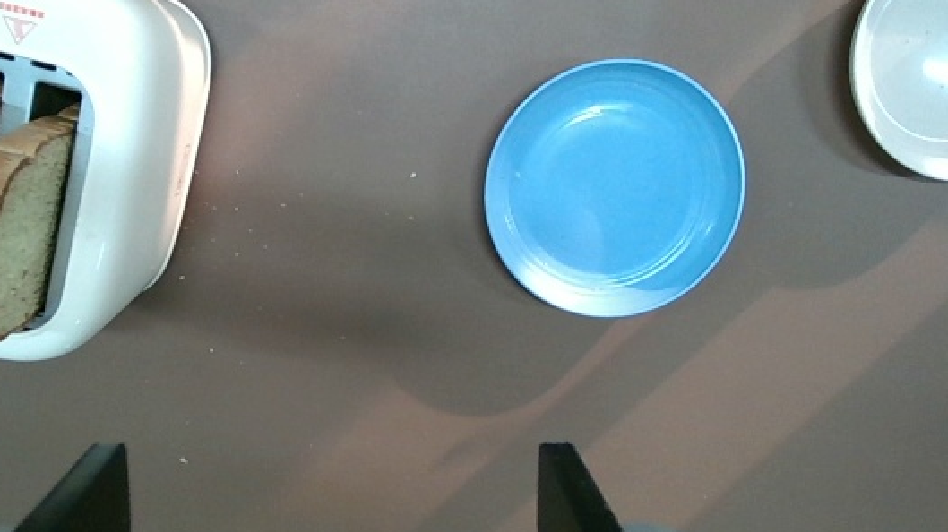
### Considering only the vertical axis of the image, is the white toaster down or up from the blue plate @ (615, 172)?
up

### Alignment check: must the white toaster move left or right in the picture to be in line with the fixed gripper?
right

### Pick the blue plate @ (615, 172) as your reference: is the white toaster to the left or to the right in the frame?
left

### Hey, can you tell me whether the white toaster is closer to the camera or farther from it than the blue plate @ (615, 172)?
closer

